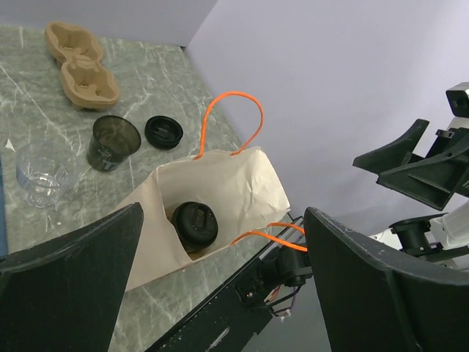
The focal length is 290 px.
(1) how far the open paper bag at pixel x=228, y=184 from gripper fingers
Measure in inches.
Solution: 14.6
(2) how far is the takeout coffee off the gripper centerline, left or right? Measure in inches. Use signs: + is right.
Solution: -2.4
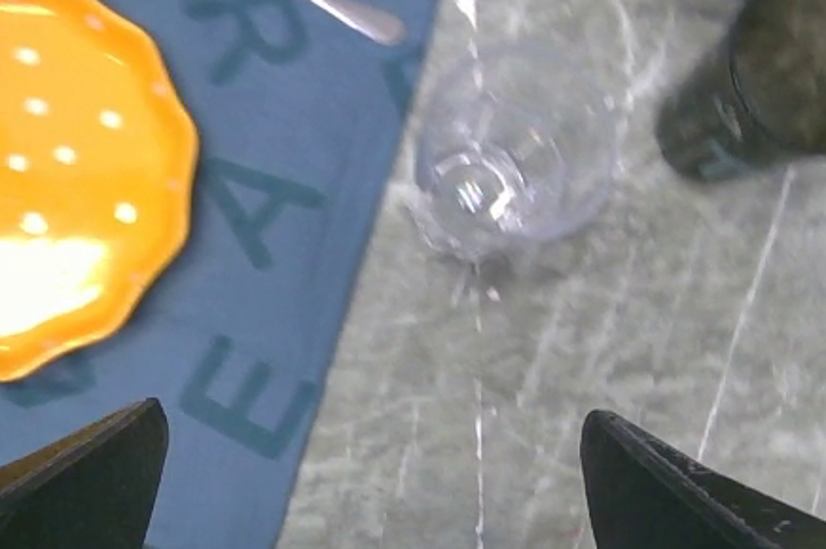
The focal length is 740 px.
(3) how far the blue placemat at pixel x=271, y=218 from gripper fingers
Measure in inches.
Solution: 9.6
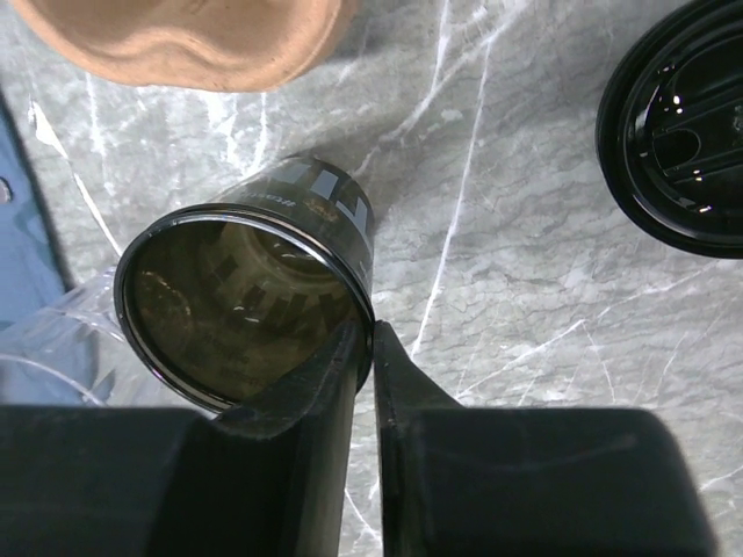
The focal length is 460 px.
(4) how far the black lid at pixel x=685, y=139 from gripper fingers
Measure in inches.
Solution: 5.5
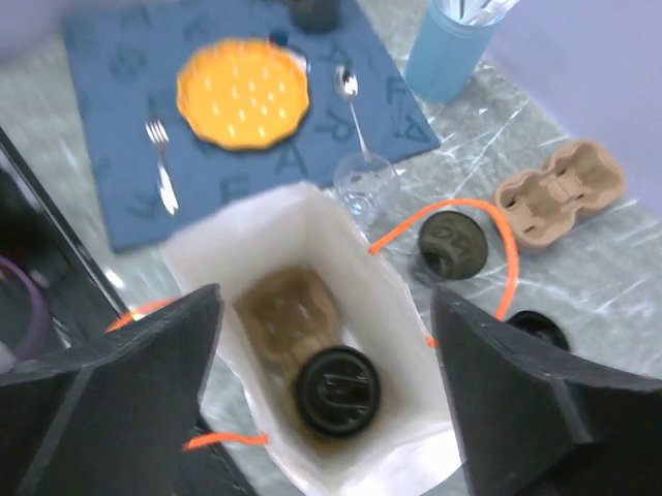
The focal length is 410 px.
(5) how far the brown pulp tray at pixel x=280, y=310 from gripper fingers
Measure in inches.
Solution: 15.1
